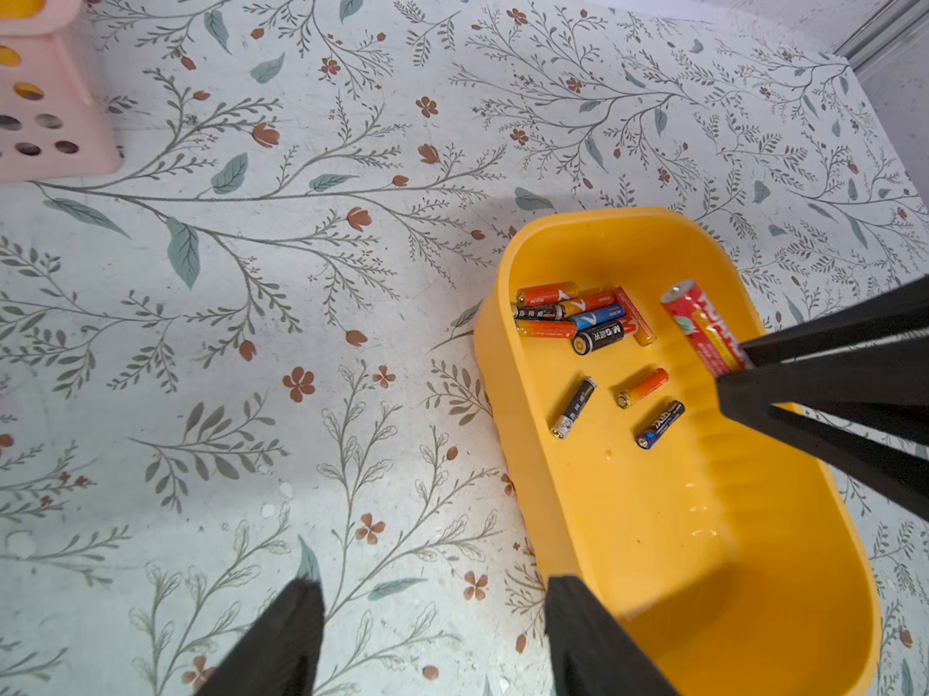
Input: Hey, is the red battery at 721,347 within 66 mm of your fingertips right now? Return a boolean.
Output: false
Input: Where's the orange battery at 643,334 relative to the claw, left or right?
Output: right
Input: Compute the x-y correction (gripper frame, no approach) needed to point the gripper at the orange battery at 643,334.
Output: 136 mm right, 23 mm down
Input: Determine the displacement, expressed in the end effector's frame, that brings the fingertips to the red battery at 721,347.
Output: 105 mm right, 23 mm up, 81 mm forward
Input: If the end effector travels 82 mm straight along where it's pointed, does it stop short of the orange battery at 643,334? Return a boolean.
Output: true
